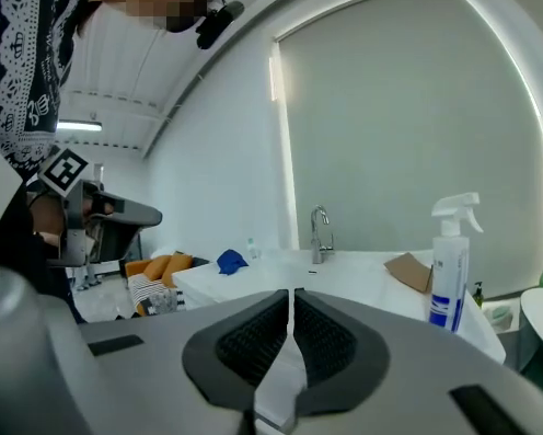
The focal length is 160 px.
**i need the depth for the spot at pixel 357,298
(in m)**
About 0.389 metres.

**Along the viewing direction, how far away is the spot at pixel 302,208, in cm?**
About 98.5 centimetres.

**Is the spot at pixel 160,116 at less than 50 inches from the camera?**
No.

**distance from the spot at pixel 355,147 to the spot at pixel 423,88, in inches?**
About 19.5 inches.

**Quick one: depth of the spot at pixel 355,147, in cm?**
About 74.6 centimetres.

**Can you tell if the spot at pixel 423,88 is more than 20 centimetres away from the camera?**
Yes.

